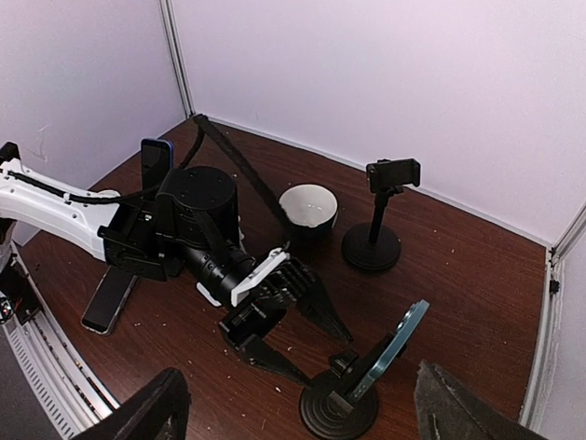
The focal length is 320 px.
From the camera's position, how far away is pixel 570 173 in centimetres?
46.0

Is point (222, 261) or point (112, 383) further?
point (112, 383)

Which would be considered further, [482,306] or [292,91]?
[292,91]

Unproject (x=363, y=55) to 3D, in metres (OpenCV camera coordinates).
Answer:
(0.149, -0.347, 0.594)

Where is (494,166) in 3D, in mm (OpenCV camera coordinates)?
(424, -113, 568)

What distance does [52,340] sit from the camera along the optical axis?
1.504 feet

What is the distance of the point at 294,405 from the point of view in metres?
0.401

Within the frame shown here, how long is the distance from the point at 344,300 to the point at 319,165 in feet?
1.220

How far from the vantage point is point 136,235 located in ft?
0.967

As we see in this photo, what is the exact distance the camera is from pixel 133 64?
0.790 metres

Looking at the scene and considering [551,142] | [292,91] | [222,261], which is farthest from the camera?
[292,91]

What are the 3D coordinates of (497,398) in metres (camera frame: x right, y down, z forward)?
(0.318, 0.280, 0.368)

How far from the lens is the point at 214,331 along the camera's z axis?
0.486 meters

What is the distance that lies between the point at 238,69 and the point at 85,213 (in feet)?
2.207

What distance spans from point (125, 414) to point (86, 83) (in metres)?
0.916

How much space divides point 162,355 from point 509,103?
0.763 meters

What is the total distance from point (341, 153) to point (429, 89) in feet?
0.946

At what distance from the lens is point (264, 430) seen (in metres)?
0.376

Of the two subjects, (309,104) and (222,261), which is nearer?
(222,261)

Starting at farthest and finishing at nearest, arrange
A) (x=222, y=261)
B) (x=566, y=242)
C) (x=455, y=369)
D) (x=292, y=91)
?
(x=292, y=91) → (x=566, y=242) → (x=455, y=369) → (x=222, y=261)

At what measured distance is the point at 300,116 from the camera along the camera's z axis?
2.603 feet

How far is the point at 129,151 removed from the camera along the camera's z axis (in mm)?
910

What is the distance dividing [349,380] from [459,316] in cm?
34.7
